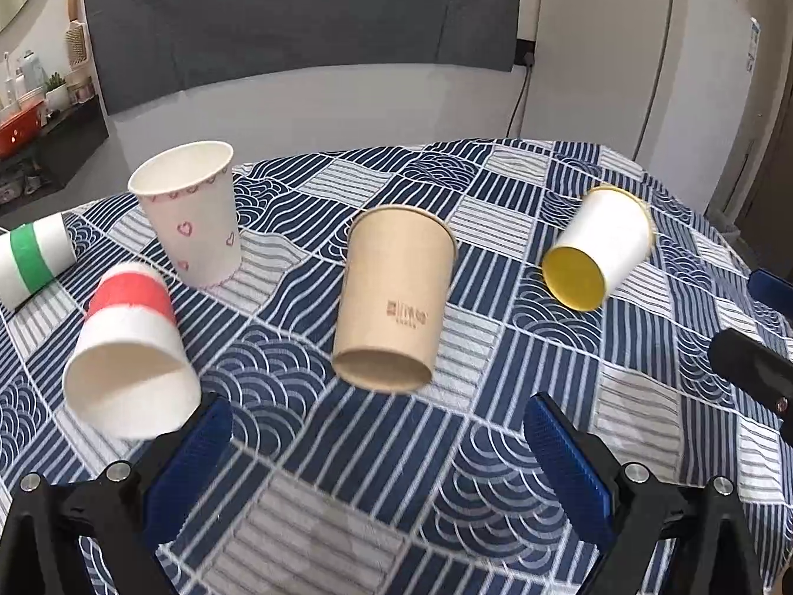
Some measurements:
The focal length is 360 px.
1. To touch the heart-print cup seen at (182, 188) and then the tan cup seen at (401, 249), should the gripper travel to the right or left?
Right.
2. Suppose an object were set at the exact midpoint of the yellow-lined cup seen at (610, 236) and the heart-print cup seen at (182, 188). Would it show up right of the yellow-lined cup seen at (610, 236) in the image?
No.
3. If the tan cup seen at (401, 249) and the yellow-lined cup seen at (610, 236) traded places in a tray, with the yellow-lined cup seen at (610, 236) moving to where the tan cup seen at (401, 249) is, which way in the image would the yellow-lined cup seen at (610, 236) move, right or left?
Left.
